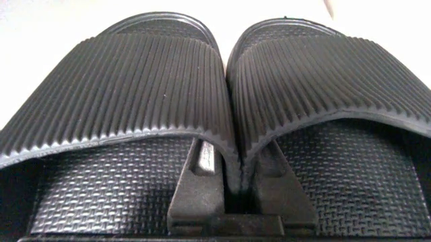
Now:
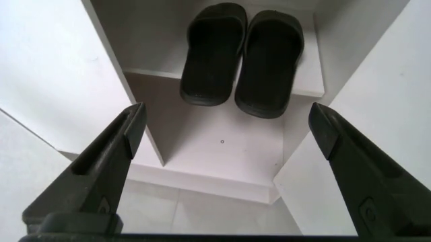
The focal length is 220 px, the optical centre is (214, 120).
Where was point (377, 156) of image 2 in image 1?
on the gripper
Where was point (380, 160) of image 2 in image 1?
on the gripper
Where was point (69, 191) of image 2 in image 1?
on the gripper
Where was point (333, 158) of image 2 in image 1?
on the gripper
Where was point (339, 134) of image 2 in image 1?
on the gripper
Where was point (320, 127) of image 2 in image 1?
on the gripper
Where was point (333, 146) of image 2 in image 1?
on the gripper
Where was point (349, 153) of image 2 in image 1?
on the gripper
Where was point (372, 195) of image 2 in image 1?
on the gripper
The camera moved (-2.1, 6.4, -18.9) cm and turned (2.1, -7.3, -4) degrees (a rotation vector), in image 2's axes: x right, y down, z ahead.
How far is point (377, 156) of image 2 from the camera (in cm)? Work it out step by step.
In image 1: it moves with the camera, so can't triangulate
Depth by eye: about 8.2 cm
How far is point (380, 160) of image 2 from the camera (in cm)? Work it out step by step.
In image 1: it moves with the camera, so can't triangulate
Depth by eye: about 8.0 cm
